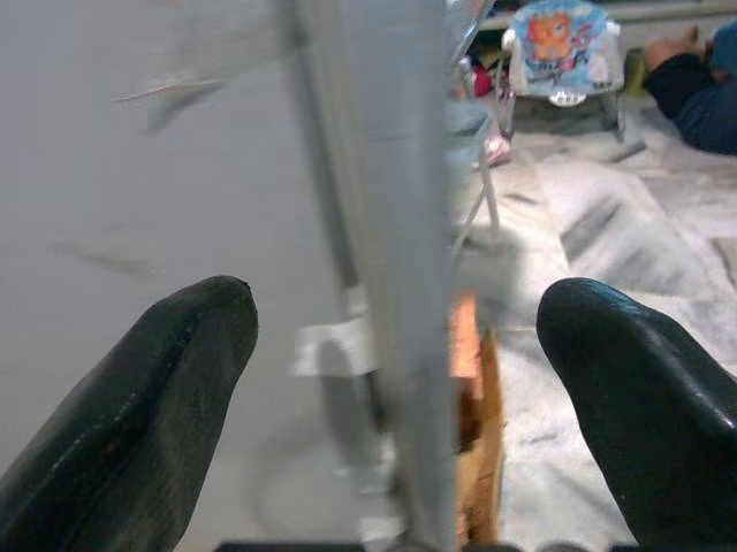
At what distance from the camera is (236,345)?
0.303ft

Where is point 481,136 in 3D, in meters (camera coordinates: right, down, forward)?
(0.230, -0.293, 0.986)

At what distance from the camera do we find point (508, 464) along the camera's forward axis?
2.780 ft

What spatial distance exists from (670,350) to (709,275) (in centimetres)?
127.6

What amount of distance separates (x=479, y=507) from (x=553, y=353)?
0.77 m

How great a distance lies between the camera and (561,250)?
1203mm

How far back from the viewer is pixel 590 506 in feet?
2.59

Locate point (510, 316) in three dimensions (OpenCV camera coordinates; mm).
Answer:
(312, 95, 1059)

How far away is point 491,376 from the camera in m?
0.93

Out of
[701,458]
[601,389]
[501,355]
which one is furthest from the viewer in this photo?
[501,355]

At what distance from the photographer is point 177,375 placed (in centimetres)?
6.6

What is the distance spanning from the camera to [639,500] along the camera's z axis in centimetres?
7.2

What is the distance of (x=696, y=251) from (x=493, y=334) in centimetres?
58.9

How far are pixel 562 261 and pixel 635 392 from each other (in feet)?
3.88

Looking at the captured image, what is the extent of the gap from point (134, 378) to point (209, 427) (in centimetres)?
2.0

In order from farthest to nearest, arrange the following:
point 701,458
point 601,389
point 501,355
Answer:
point 501,355 → point 601,389 → point 701,458

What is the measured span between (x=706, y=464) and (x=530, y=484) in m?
0.87

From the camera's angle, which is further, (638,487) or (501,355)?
(501,355)

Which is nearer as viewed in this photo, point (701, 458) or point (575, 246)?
point (701, 458)

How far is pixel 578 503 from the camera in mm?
793

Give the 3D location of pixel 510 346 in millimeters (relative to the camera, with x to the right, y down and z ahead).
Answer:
(297, 154, 1007)

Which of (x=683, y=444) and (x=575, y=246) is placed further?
(x=575, y=246)

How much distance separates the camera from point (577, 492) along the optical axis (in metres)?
0.81
